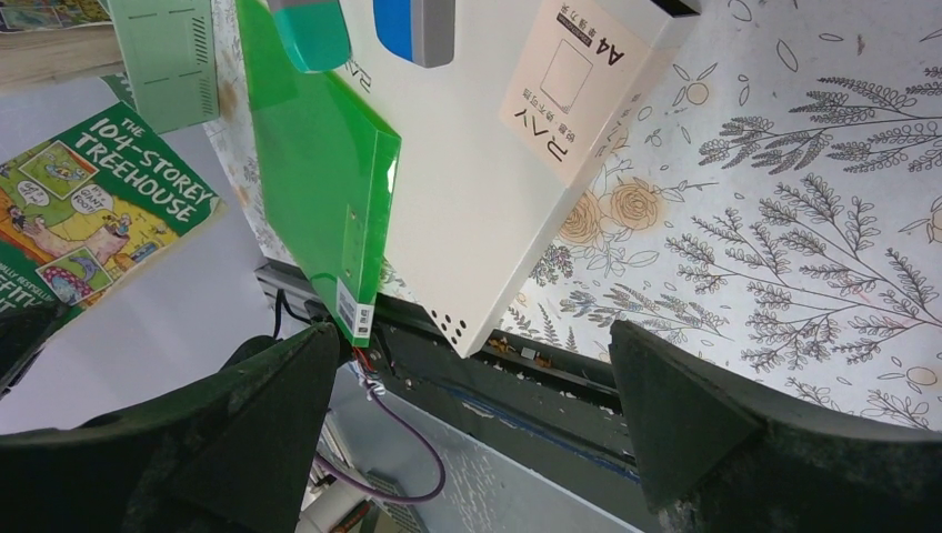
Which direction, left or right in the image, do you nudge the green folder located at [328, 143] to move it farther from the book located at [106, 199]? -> right
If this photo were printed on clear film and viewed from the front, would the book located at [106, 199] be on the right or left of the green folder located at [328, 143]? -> left
